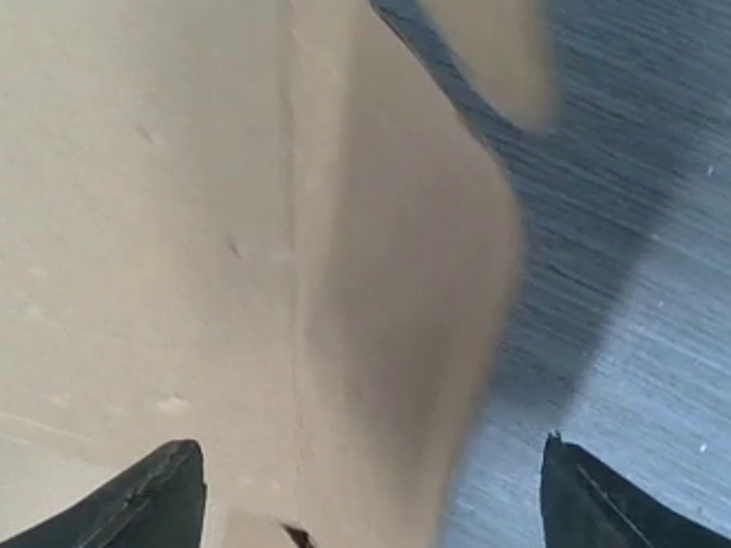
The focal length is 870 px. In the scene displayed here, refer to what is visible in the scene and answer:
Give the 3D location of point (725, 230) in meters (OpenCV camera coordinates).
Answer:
(0.101, -0.012, 0.243)

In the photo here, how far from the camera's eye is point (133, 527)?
10.7 cm

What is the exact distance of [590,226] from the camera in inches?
10.15

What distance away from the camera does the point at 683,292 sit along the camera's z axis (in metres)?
0.251

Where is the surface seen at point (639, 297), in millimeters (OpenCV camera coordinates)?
(81, 7, 256)

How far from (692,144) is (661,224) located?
0.92 inches

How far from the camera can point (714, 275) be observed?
0.246m

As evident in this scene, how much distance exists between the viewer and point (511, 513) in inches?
11.25

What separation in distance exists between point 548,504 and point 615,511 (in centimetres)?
3.9

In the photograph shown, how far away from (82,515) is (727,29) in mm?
206

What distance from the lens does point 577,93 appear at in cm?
25.2

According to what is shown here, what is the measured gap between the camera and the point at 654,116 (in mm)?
245

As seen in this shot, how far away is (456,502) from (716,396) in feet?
0.307

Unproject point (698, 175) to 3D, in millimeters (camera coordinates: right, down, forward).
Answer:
(93, -27, 243)

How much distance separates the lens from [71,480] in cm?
31.2

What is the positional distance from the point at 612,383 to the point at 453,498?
0.228 ft

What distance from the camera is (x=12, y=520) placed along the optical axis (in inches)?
12.63

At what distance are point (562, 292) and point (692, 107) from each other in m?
0.064
